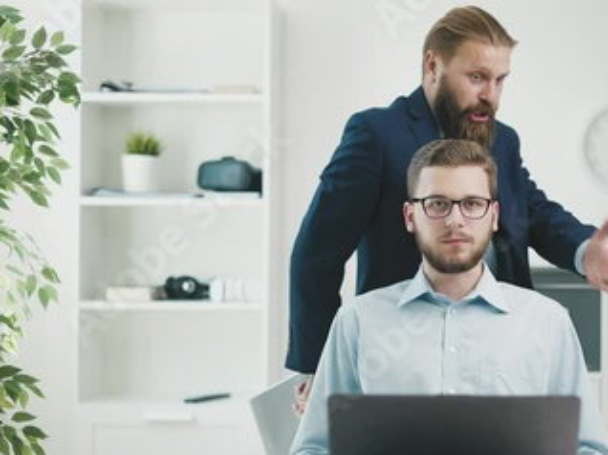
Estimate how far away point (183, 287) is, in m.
3.63
